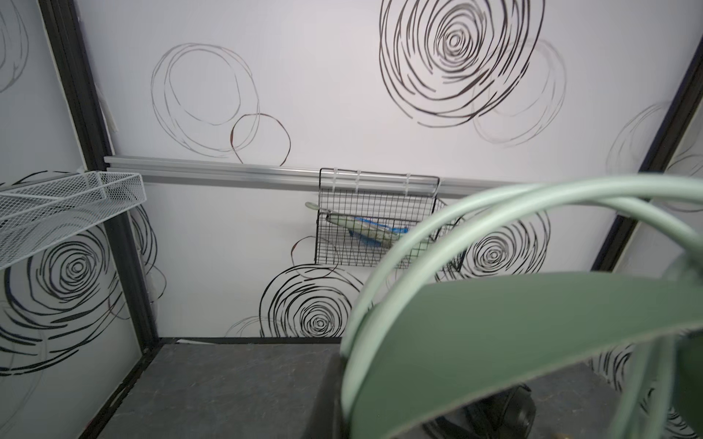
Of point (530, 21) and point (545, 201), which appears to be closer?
point (545, 201)

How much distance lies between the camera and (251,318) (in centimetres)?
67.0

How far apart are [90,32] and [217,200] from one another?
332 millimetres

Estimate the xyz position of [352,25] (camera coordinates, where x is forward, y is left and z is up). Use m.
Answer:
(0.451, -0.006, 0.341)

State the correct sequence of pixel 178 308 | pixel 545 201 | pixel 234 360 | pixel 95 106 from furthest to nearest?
pixel 178 308 → pixel 234 360 → pixel 95 106 → pixel 545 201

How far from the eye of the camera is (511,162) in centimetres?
56.7

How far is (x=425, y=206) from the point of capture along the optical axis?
22.28 inches

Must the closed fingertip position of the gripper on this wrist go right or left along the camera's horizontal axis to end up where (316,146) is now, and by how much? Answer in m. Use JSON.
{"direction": "left", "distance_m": 0.068}

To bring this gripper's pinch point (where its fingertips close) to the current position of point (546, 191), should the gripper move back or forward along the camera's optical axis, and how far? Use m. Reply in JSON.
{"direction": "back", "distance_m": 0.026}

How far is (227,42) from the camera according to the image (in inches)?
17.67

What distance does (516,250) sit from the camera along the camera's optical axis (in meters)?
0.659

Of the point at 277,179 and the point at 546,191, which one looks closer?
the point at 546,191

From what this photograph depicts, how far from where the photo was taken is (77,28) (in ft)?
1.363

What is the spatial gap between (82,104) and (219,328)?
0.538 metres

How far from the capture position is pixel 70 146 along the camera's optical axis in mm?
438

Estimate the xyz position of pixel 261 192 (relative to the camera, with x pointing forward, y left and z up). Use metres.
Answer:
(0.557, 0.198, 0.065)

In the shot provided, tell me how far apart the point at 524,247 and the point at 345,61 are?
2.039ft

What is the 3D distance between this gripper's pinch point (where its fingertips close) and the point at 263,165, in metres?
0.484

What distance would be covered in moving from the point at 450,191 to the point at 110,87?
704 millimetres

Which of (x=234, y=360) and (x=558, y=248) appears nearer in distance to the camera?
(x=234, y=360)

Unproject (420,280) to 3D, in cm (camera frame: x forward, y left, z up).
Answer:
(6.8, -2.0, -1.5)

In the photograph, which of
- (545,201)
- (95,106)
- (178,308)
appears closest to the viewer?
(545,201)

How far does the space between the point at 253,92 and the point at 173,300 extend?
1.736ft

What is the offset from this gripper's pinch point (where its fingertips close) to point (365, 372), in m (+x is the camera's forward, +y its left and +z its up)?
(-0.027, -0.005, 0.013)

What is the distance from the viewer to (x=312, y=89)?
486 millimetres

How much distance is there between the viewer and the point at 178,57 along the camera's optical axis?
1.483 feet

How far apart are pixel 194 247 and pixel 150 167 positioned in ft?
0.632
